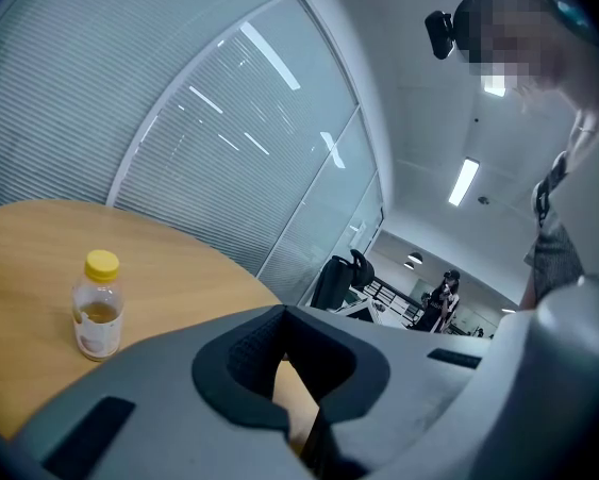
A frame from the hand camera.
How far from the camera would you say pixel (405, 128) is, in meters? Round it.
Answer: Its depth is about 2.17 m.
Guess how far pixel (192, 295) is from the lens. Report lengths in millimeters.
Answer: It's about 389 mm away.
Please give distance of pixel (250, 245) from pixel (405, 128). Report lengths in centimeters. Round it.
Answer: 314 cm
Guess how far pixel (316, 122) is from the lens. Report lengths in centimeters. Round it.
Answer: About 101 cm from the camera.
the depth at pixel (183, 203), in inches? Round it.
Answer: About 27 in from the camera.
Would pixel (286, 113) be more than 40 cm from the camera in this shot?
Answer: Yep
